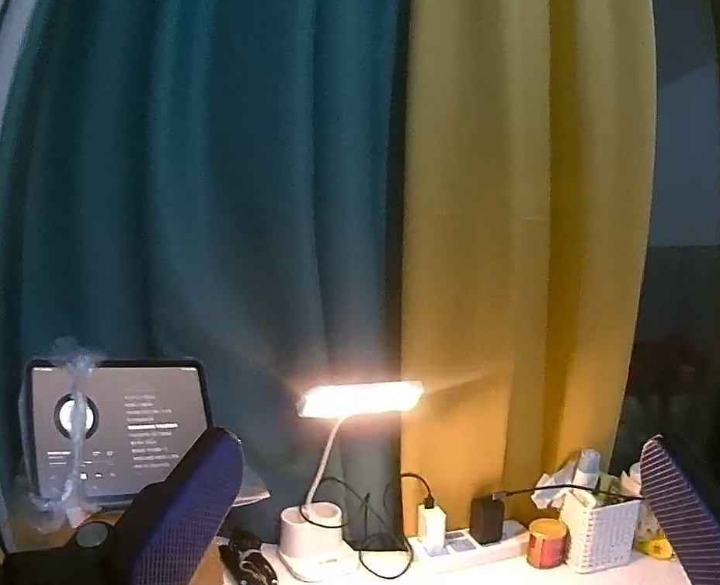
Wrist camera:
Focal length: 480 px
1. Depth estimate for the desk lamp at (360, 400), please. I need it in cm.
about 51.2cm
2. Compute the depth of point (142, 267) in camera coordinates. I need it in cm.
about 60.2cm
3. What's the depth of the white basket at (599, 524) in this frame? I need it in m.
about 0.542m
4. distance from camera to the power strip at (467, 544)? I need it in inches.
about 24.7in
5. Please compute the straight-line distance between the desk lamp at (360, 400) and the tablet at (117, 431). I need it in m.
about 0.297m
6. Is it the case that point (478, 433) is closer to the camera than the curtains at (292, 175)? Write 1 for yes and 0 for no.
0
